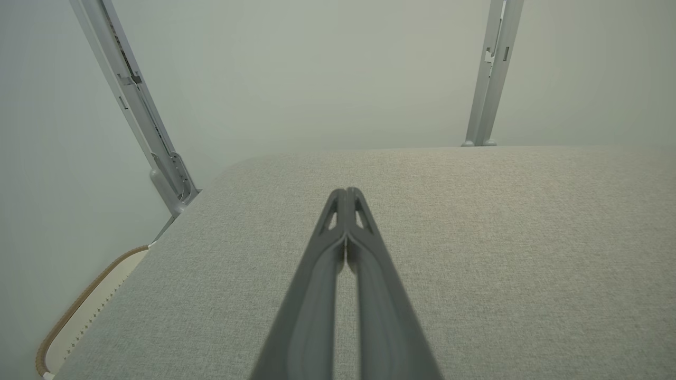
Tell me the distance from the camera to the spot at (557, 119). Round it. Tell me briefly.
The depth is 29 inches.
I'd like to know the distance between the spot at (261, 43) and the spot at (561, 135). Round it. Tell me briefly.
My estimate is 36 inches.
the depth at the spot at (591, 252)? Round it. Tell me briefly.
10 inches or so.
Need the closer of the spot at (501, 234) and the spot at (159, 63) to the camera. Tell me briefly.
The spot at (501, 234).
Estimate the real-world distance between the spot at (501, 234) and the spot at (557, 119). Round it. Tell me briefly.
approx 26 inches
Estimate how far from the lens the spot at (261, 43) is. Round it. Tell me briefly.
Approximately 27 inches.
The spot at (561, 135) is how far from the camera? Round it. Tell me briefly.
The depth is 30 inches.
